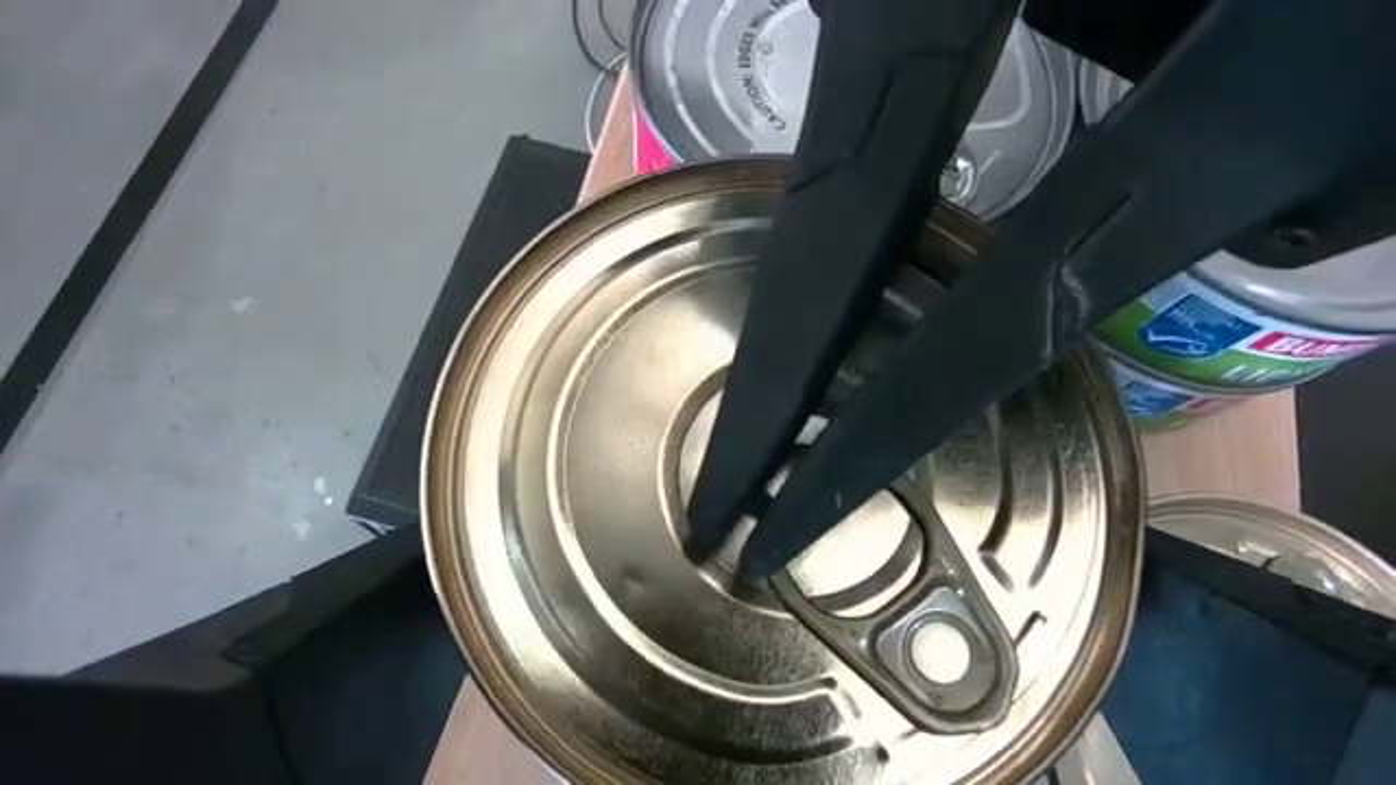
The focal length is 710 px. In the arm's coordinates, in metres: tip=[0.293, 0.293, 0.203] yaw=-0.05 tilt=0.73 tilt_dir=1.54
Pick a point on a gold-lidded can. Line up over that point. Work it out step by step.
Gold-lidded can: pixel (633, 476)
Where the gripper would land: (769, 522)
Error right in the picture ≈ -0.018 m
Error up in the picture ≈ 0.000 m
Picture right, in the arm's axes = (cos(yaw), sin(yaw)) = (cos(-0.05), sin(-0.05)) = (0.999, -0.050)
Picture up, in the arm's axes = (-sin(yaw), cos(yaw)) = (0.050, 0.999)
Move = error right * picture right + error up * picture up = -0.018 * (0.999, -0.050) + 0.000 * (0.050, 0.999) = (-0.018, 0.001) m
Goal = tip + move = (0.293, 0.293) + (-0.018, 0.001) = (0.275, 0.294) m
Distance to move = sqrt((-0.018)^2 + 0.001^2) = 0.018 m
Lined up already (within 0.02 m)? 0.018 < 0.02, so yes
